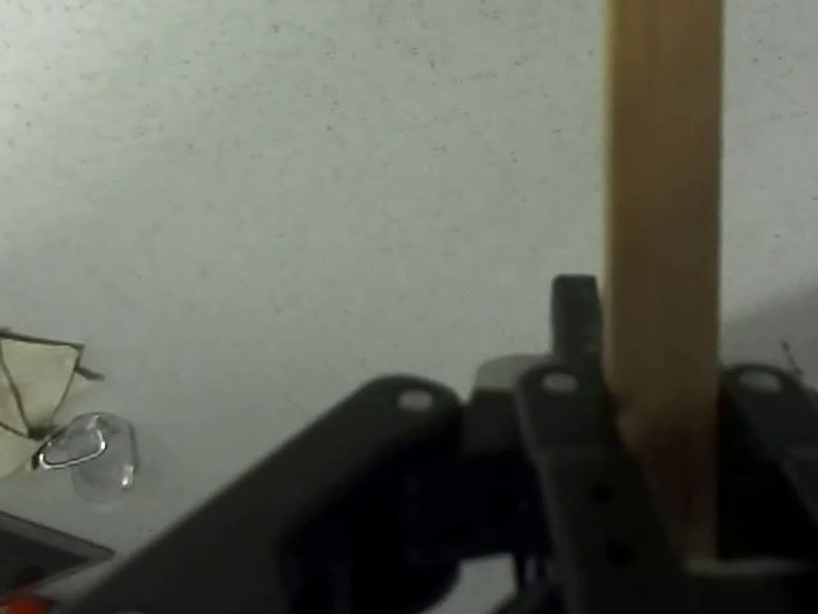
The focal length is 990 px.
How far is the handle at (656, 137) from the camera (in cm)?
11.8
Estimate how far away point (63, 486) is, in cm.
68.4
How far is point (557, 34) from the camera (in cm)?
36.5
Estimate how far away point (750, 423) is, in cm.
11.7
